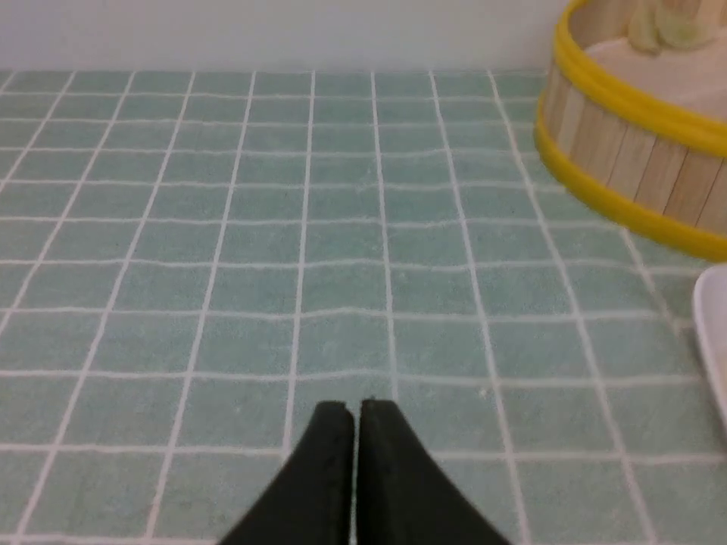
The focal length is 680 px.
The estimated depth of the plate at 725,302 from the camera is 336 millimetres.
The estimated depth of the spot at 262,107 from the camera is 487 millimetres.
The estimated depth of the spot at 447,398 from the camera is 296 millimetres.
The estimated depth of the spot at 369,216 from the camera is 393 millimetres.
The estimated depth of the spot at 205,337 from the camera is 312 millimetres.
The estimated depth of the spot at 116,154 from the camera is 425 millimetres.
